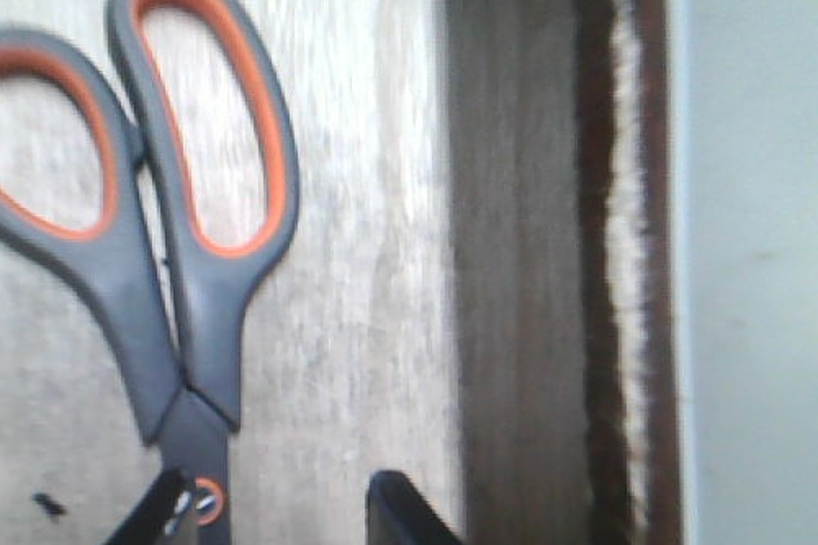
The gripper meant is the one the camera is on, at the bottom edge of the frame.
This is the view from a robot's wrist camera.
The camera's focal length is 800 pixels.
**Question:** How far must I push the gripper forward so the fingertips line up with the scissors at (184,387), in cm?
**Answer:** 6.2 centimeters.

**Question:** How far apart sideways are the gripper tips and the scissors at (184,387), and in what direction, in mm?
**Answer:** Left 26 millimeters.

